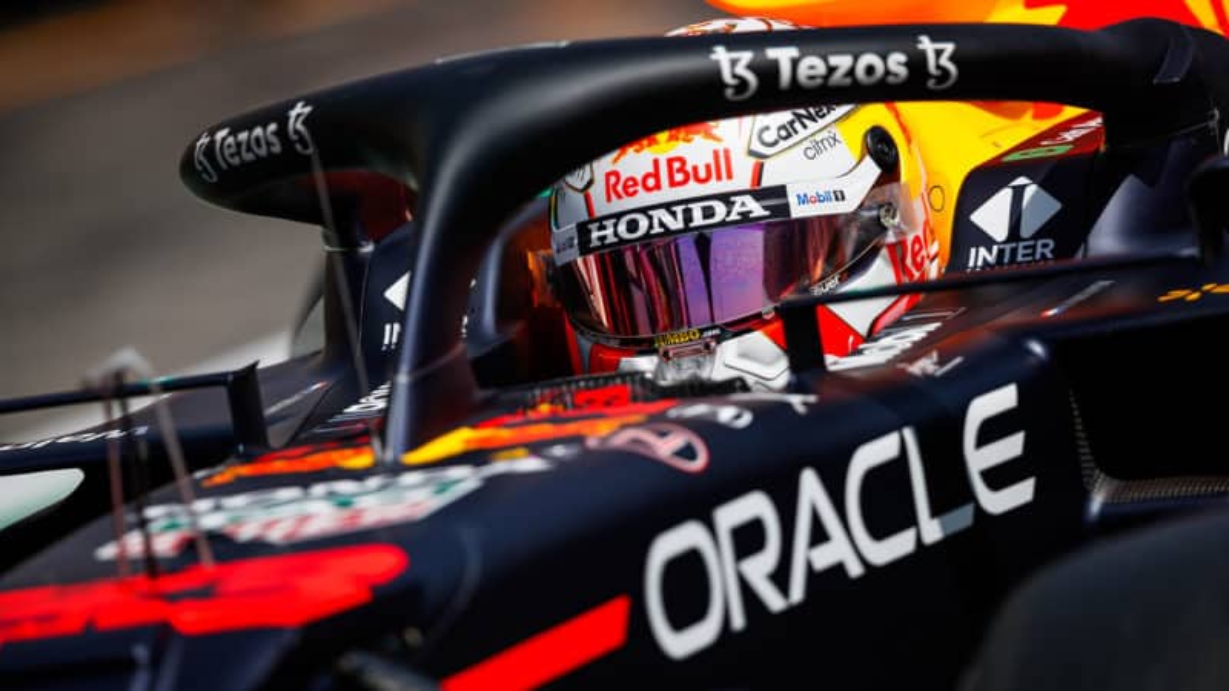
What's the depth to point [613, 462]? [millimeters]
approx. 1220 millimeters
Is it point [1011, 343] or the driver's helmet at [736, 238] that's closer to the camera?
point [1011, 343]
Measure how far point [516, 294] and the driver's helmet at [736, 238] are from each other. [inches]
approx. 11.0 inches
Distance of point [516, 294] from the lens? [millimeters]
approx. 1870 millimeters
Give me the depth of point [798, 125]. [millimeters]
approx. 1717 millimeters
